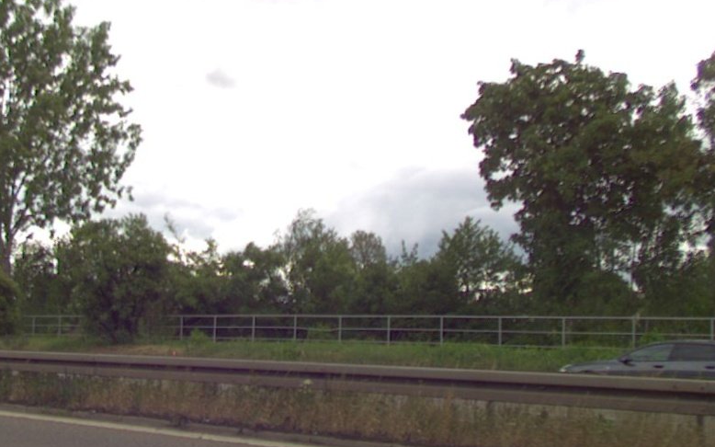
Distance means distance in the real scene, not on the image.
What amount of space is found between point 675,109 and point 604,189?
24.1ft

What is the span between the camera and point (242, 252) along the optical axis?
4367cm

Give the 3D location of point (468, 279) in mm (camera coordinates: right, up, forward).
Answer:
(4552, -2358, 40199)

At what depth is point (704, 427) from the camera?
333 inches

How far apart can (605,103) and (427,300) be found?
11711 mm

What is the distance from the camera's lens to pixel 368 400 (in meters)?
10.4

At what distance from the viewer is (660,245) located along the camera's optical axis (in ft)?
125

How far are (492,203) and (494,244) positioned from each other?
6396mm

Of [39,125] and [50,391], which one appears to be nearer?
[50,391]

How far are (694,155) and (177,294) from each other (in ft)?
74.2

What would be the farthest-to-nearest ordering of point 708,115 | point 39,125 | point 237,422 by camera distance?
1. point 39,125
2. point 708,115
3. point 237,422

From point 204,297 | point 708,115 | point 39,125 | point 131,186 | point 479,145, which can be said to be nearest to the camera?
point 708,115

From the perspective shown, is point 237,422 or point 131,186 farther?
point 131,186

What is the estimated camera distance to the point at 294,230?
1850 inches

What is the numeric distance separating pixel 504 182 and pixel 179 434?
2669cm

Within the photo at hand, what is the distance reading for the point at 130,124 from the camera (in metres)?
47.8

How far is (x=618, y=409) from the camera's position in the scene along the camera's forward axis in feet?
30.3

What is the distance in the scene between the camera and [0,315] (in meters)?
42.4

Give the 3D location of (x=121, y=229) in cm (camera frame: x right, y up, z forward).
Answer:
(-988, -21, 3758)

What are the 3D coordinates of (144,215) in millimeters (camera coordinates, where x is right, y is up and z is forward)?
(-8900, 341, 37679)

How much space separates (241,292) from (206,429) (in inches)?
1229

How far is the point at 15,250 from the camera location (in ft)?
199

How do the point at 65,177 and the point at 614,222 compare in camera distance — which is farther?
the point at 65,177
